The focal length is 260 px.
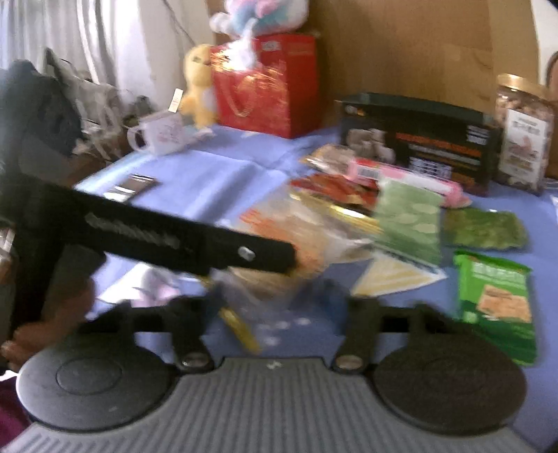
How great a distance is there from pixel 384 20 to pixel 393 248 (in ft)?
1.335

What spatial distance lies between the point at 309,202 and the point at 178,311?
138 mm

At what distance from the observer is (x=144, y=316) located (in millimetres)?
77

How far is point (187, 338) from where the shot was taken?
67mm

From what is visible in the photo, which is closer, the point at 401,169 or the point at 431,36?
the point at 401,169

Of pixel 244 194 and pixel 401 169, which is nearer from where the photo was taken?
pixel 401 169

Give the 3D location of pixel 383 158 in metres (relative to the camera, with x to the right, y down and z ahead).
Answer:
(0.134, -0.080, 0.288)

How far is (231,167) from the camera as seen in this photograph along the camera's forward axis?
1.164 ft

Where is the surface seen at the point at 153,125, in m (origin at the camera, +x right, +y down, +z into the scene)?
(-0.236, -0.196, 0.451)

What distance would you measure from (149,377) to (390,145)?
309 mm

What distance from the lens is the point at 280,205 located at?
19.8cm

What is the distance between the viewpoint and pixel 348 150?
0.306 metres

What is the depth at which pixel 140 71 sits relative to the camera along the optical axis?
25.99 inches

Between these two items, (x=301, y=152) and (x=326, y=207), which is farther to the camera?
(x=301, y=152)

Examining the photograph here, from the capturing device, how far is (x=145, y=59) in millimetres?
605

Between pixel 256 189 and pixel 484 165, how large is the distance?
10.42 inches

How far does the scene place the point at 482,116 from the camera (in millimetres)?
257

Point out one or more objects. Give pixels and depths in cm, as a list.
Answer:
- mug [160,132]: 46.2 cm
- yellow plush [199,84]: 53.1 cm
- phone [133,186]: 36.8 cm
